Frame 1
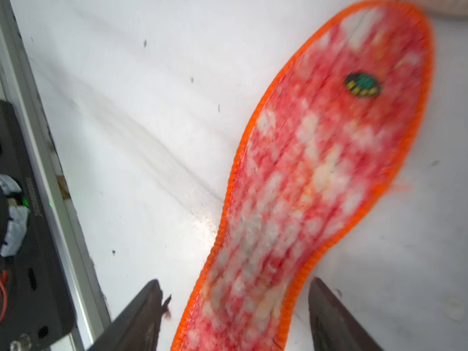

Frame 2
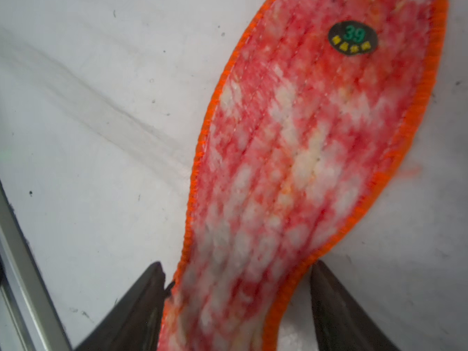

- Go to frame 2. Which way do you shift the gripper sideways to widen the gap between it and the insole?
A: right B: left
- B
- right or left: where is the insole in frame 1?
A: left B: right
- B
